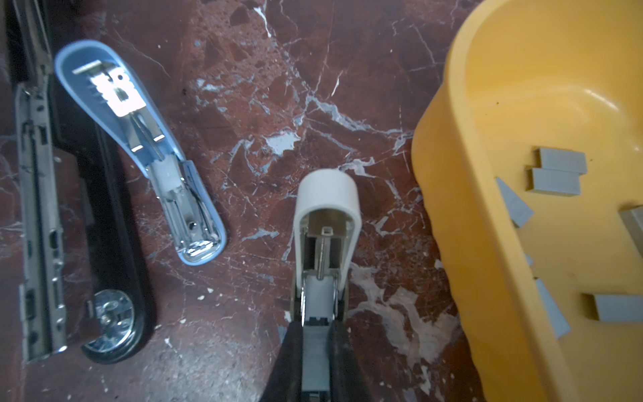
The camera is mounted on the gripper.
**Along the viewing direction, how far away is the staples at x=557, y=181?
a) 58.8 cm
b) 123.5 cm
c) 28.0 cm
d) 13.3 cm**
d)

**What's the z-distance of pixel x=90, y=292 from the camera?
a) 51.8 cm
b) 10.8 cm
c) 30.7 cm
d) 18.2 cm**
b)

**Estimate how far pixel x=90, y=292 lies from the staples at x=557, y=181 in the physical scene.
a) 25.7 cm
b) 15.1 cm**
a)

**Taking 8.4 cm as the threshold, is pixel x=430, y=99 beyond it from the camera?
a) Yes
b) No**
a)

